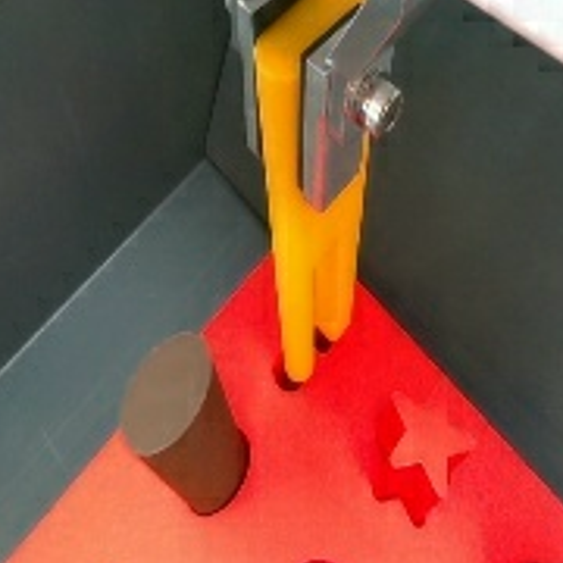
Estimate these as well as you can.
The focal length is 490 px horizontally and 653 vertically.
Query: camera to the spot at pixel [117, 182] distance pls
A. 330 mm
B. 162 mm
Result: A.
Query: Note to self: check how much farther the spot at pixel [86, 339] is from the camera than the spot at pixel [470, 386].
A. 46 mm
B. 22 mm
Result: A.
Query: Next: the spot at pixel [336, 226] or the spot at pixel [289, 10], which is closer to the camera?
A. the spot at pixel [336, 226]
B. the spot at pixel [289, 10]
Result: B.
